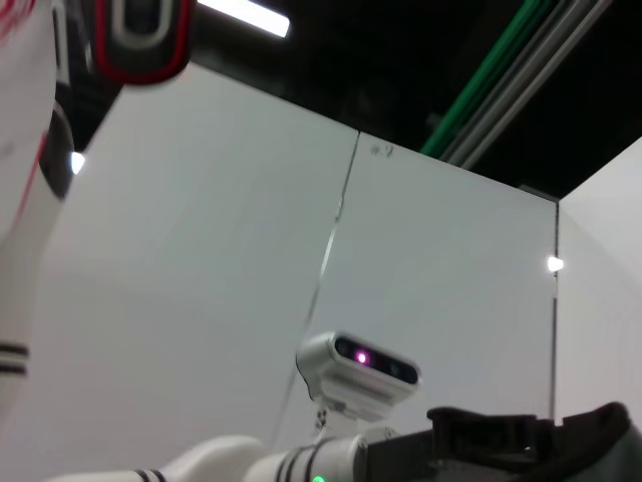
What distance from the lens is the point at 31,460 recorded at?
0.719 metres

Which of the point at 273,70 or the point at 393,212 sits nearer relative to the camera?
the point at 393,212

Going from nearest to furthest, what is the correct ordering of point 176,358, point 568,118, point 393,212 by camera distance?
point 176,358 → point 393,212 → point 568,118

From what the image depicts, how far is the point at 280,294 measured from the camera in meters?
0.884

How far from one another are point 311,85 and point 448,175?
1.730 metres

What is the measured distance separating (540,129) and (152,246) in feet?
6.642

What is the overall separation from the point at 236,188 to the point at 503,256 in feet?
1.504

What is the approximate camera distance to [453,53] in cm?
249.2

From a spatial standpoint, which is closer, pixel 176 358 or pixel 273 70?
pixel 176 358

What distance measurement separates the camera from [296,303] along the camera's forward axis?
0.884 metres

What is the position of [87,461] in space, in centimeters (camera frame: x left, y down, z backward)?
(28.7, 26.2, -73.4)

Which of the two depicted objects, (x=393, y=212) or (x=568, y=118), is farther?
(x=568, y=118)

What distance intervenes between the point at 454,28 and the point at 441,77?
0.218 meters

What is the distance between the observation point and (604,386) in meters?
0.848

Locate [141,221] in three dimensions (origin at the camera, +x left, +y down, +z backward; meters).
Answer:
(0.265, -0.030, -0.869)

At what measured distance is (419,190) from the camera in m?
1.040

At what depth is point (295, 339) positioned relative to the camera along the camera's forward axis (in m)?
0.861

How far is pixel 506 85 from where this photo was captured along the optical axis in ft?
7.420

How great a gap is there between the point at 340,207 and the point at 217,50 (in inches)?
73.76

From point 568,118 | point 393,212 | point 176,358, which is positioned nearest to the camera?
point 176,358

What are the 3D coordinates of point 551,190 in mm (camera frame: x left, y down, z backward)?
(-992, -232, -2715)

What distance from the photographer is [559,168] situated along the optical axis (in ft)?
8.649

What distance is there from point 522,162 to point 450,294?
72.37 inches
